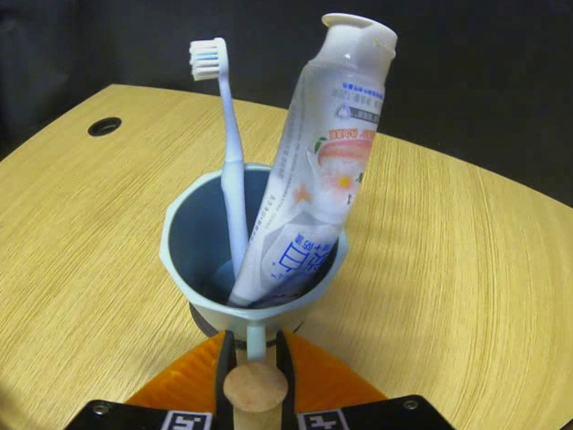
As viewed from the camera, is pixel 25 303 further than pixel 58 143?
No

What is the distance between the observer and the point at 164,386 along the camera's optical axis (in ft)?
0.27

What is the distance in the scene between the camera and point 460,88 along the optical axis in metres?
0.26

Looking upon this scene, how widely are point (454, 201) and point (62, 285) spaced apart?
419 millimetres

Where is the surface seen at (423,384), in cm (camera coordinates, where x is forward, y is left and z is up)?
(17.3, -11.1, -14.8)

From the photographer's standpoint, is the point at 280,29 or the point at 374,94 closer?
the point at 374,94

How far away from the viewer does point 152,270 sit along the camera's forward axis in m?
0.23

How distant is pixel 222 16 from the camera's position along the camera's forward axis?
0.28m

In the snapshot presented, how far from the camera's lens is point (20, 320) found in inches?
6.64

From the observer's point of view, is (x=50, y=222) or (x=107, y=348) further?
(x=50, y=222)

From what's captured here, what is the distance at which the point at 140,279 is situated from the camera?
0.716 feet

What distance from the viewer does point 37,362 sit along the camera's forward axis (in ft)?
0.48

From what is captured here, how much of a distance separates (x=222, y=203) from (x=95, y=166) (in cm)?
26.0

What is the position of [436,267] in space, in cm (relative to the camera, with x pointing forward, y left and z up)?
(24.5, -14.1, -5.5)

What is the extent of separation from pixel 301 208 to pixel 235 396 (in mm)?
84

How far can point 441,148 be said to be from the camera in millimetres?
350

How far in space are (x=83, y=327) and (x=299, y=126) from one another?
23.4cm
